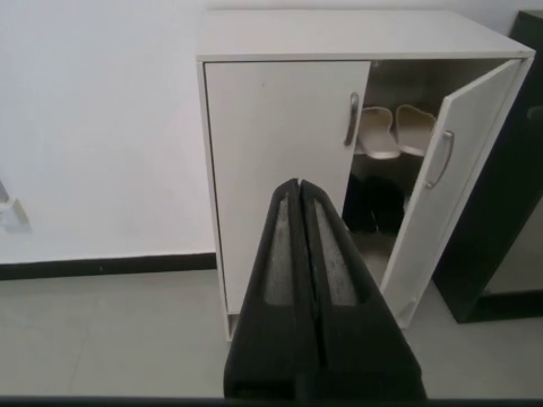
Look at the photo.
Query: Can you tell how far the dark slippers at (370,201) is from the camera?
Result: approx. 32.8 inches
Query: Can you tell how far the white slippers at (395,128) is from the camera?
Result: approx. 28.1 inches
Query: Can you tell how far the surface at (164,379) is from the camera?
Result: approx. 33.5 inches
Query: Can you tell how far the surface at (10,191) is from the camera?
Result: approx. 33.8 inches
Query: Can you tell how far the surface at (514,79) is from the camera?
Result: approx. 21.6 inches
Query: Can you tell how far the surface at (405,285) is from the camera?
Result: approx. 30.3 inches
